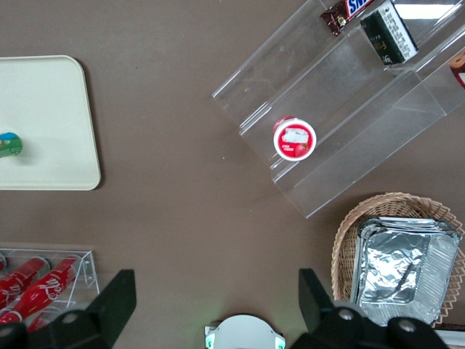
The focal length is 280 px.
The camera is 539 mm above the work surface.
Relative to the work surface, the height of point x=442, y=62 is 147 mm.
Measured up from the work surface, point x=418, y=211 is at 33 mm.
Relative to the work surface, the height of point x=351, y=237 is 46 mm.
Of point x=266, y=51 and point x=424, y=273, point x=266, y=51 is lower.
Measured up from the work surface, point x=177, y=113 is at 0 mm.
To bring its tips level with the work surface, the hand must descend 407 mm.
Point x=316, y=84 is 70 mm above the work surface.
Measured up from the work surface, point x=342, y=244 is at 29 mm.
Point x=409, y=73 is 147 mm above the work surface.
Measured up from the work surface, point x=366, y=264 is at 71 mm.
